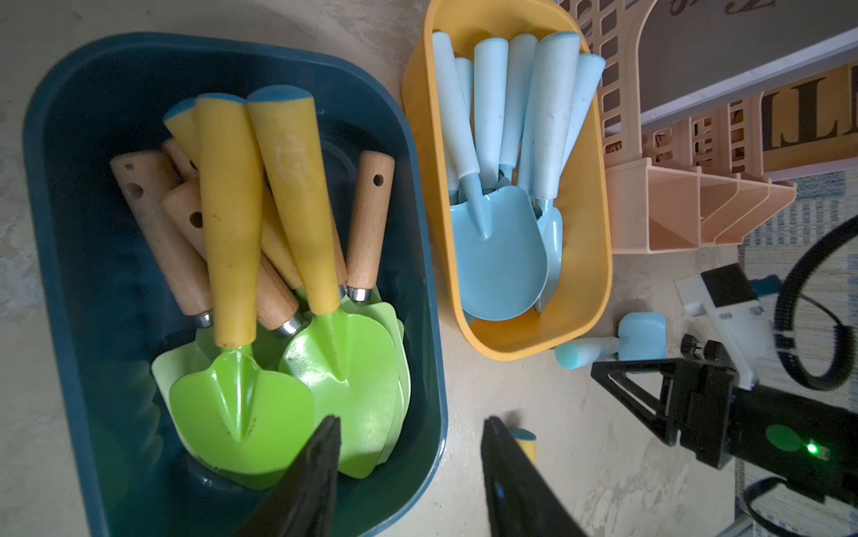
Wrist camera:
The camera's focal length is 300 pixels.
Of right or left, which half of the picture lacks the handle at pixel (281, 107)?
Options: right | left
right
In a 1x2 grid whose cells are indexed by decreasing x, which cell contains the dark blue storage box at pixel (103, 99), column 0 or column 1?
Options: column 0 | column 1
column 1
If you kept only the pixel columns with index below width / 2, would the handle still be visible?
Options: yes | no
yes
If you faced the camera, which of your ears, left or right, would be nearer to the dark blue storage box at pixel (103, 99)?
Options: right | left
right
